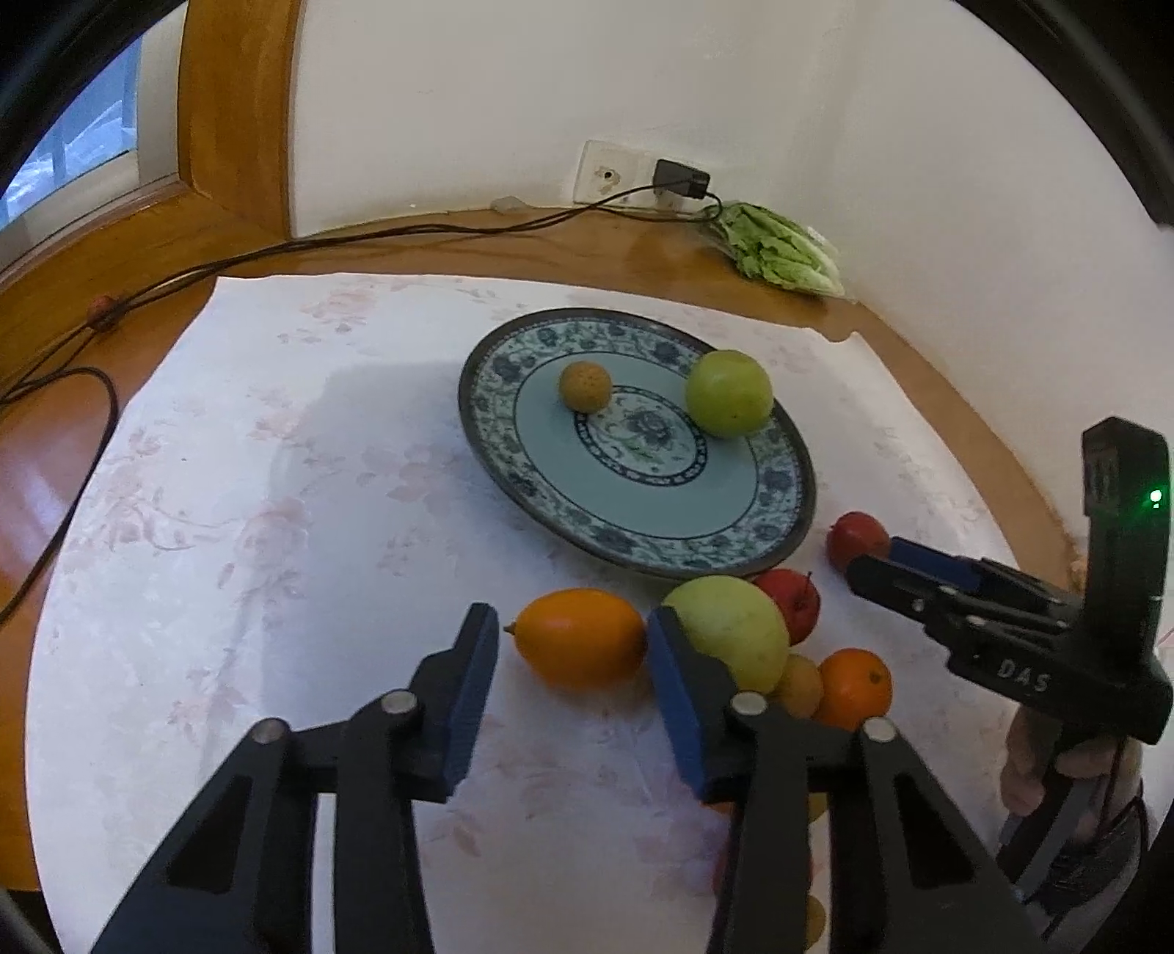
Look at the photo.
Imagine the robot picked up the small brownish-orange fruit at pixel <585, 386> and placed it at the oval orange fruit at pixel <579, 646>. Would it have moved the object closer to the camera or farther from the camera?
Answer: Closer
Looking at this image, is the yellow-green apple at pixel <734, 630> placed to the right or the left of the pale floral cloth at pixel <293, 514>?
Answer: Right
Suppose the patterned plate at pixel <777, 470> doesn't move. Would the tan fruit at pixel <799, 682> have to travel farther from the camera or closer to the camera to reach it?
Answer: Farther
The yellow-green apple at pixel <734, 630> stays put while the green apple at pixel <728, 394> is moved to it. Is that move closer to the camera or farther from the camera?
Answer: Closer
